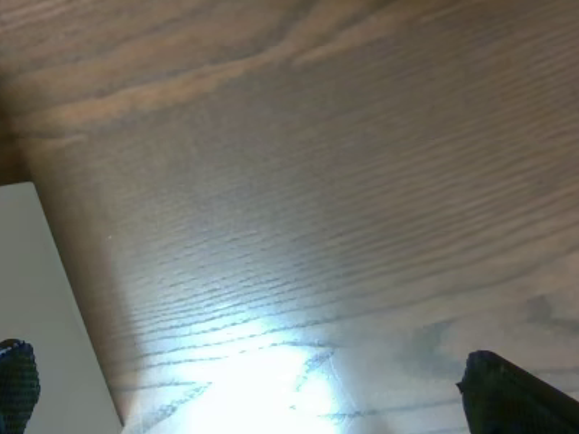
The distance between the lens and the point at (295, 322) is 12.2 inches.
The estimated depth of the point at (5, 94) from the camera is 11.3 inches.
The camera sees the point at (39, 182) at a depth of 11.7 inches.
Going straight from the point at (5, 94) to the point at (77, 0) covers 3.0 inches.
In this image, the depth of the point at (77, 0) is roughly 10.9 inches.
The distance between the lens and the point at (298, 309) is 12.1 inches.
The depth of the point at (163, 16) is 11.0 inches.
